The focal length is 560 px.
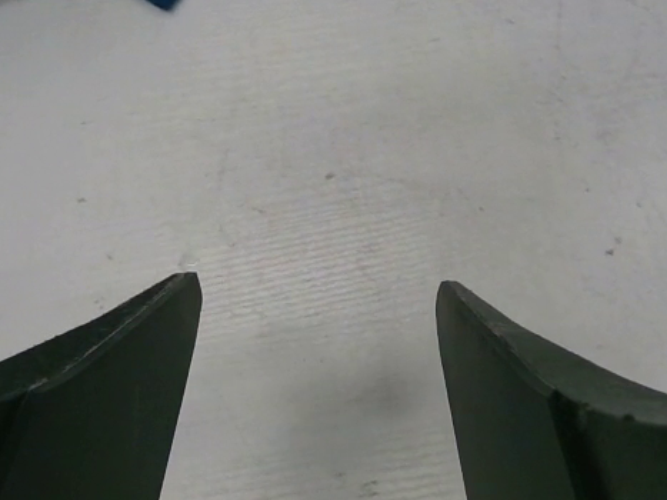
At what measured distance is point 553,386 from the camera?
79 mm

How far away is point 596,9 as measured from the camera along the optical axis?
25.7 cm

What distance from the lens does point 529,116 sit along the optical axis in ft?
0.817

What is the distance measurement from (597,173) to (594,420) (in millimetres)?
210

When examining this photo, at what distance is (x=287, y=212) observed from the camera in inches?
9.60

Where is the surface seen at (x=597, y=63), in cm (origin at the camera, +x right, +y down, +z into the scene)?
(12.1, -8.6, 25.2)

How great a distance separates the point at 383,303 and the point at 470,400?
12.7 centimetres

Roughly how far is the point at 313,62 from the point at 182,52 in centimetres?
6.1

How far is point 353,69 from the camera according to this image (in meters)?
0.254

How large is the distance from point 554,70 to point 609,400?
217 mm

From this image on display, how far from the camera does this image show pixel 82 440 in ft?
0.280

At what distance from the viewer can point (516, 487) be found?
8.3 cm

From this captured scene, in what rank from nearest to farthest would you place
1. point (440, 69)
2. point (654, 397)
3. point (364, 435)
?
point (654, 397), point (364, 435), point (440, 69)

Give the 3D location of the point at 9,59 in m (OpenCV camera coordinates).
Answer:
(-0.152, -0.089, 0.257)

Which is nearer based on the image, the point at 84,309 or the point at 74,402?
the point at 74,402

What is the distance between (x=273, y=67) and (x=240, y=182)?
5.6 cm

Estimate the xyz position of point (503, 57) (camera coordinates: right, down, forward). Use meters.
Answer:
(0.078, -0.088, 0.253)

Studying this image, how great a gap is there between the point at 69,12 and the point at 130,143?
0.244 ft

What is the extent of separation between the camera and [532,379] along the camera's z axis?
82mm

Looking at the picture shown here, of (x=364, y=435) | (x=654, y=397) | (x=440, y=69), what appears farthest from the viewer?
(x=440, y=69)

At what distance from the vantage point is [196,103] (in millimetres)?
252

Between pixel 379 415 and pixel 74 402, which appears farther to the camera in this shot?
pixel 379 415
